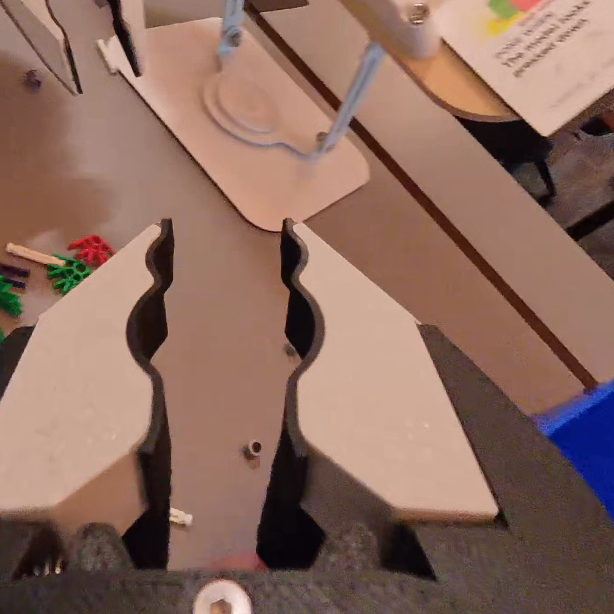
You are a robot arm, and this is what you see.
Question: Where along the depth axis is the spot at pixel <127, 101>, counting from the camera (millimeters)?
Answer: ~365 millimeters.

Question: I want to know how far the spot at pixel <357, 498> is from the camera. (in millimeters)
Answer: ~70 millimeters.

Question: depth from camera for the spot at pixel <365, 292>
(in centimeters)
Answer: ~10.6 centimeters.

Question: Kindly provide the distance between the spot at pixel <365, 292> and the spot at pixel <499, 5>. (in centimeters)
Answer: ~24.5 centimeters.

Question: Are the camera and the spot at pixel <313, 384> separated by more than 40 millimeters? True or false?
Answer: True.

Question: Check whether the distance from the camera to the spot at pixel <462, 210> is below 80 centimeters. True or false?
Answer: True.

